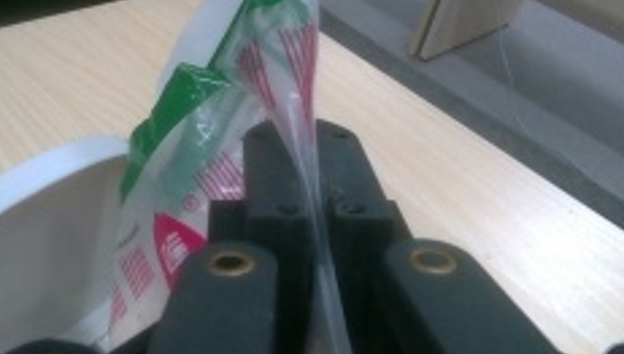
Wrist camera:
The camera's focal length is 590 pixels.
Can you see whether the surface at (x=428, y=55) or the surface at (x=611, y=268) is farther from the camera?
The surface at (x=428, y=55) is the more distant one.

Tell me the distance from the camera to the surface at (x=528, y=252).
I'd say 43.1 centimeters.

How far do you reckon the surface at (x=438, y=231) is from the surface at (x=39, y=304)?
Looks like 30.7 centimeters.

